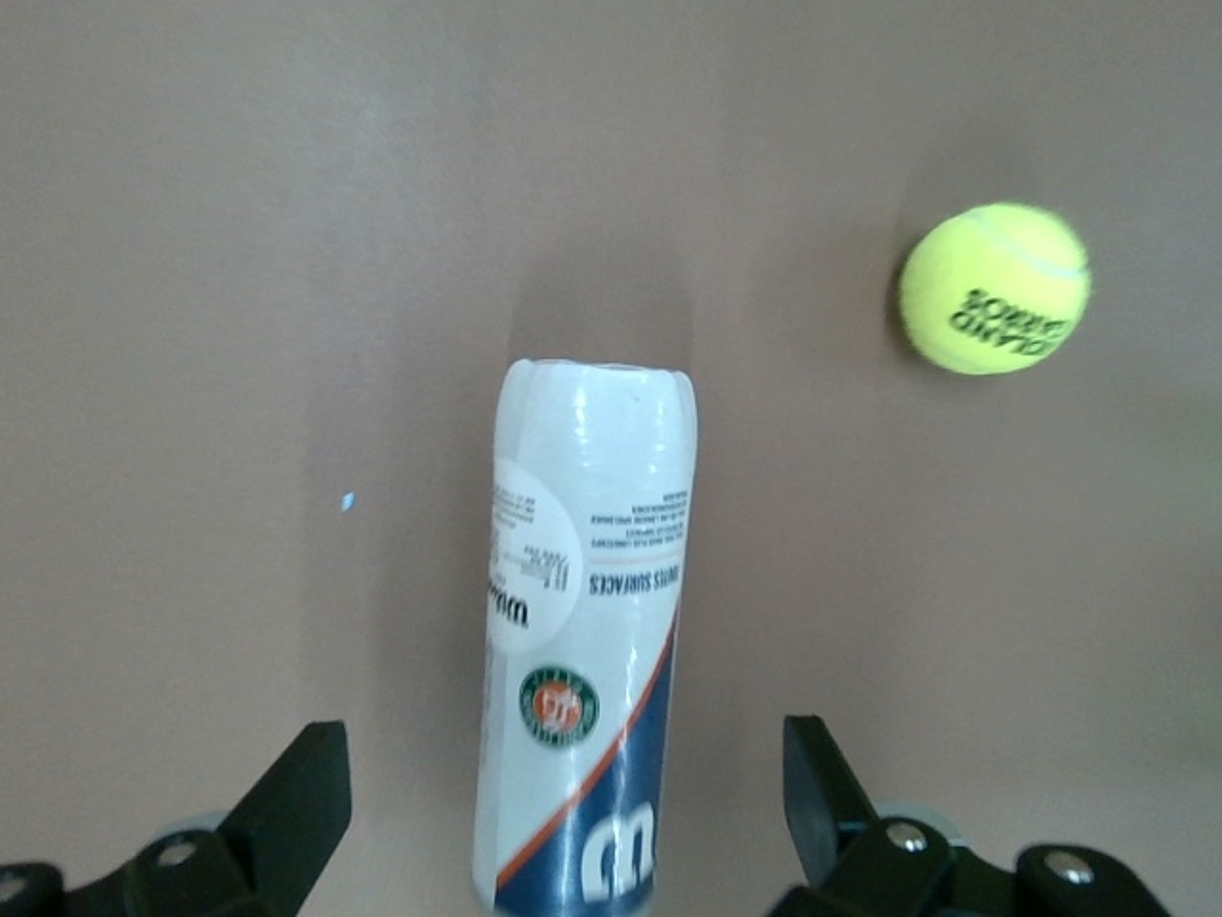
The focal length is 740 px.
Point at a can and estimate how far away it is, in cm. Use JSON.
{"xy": [596, 440], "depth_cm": 24.5}
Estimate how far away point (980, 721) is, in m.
0.38
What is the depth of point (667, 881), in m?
0.36
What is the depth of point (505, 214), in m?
0.29
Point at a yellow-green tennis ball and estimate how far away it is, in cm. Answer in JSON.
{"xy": [995, 287], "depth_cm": 27.4}
